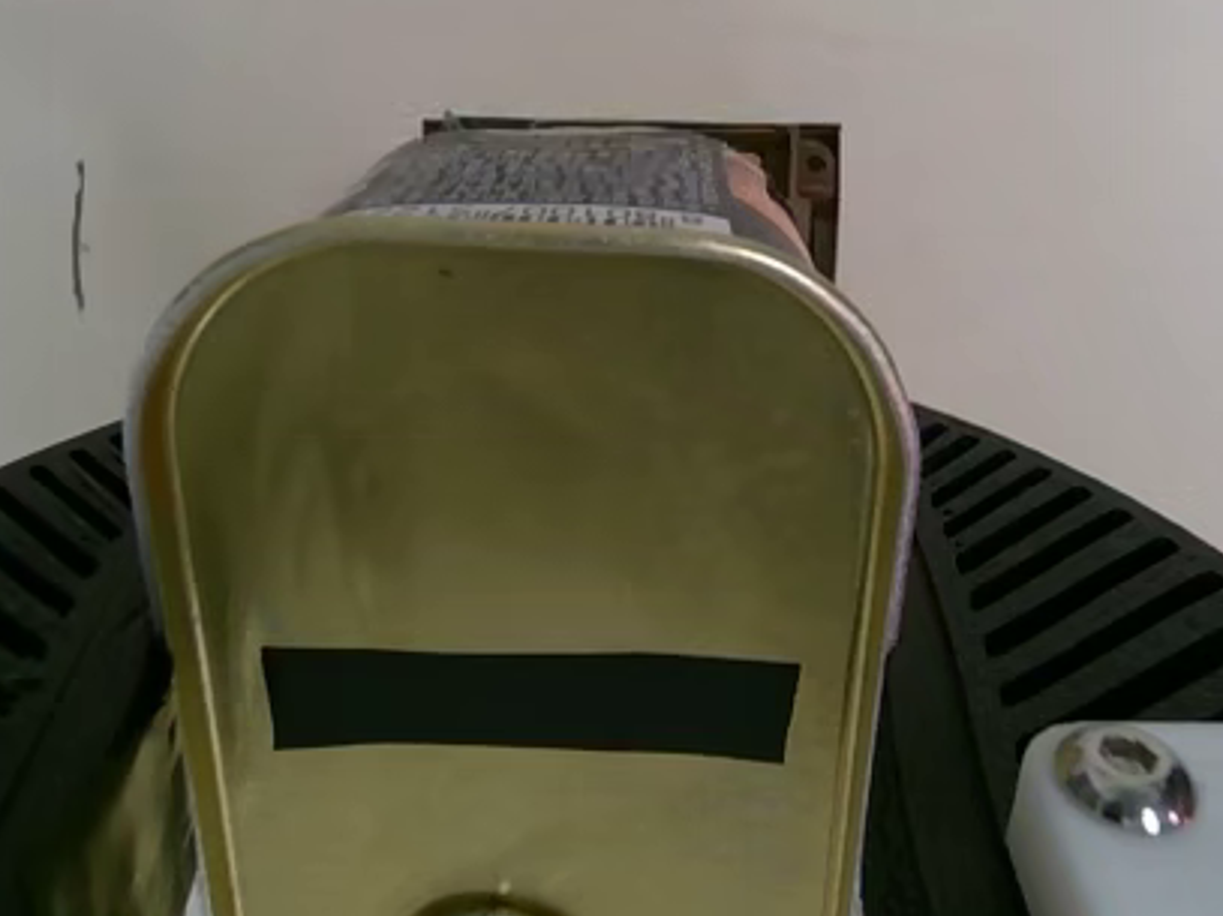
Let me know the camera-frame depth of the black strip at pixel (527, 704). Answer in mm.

96 mm.

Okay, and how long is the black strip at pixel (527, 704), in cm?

It comes to about 4.2 cm.

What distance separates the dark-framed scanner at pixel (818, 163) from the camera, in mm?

Roughly 160 mm.

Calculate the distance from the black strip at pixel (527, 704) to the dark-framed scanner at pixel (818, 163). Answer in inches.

The distance is about 3.5 in.

